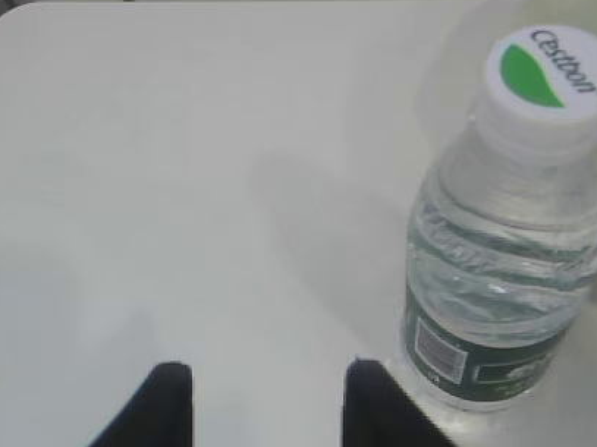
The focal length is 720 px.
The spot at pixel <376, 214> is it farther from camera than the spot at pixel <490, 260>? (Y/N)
Y.

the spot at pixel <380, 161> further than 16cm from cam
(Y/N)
Y.

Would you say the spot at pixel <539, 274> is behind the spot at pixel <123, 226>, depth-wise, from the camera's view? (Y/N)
N.

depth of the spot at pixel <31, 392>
32.7cm.

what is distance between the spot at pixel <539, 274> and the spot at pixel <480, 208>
2.8cm.

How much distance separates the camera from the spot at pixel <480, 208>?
20.2cm.

